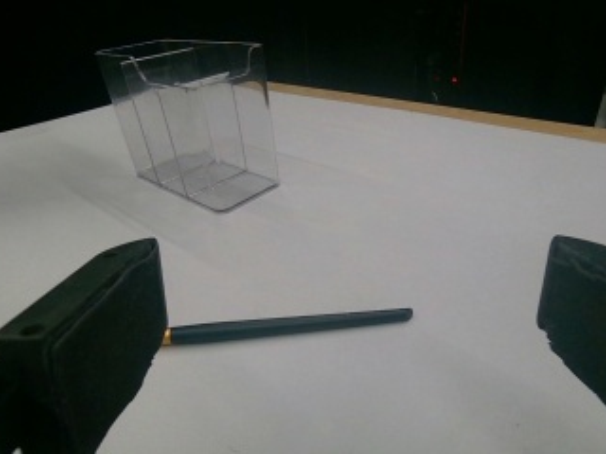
- depth diff the point at x=538, y=55 - the point at x=228, y=87: 45.8 inches
- z offset the point at x=366, y=84 from the point at x=521, y=203: 56.0 inches
- the point at x=256, y=411 z-depth: 6.1 inches
- the point at x=584, y=392 distance to camera: 5.8 inches
- the point at x=366, y=84–the point at x=228, y=87 distance: 61.0 inches
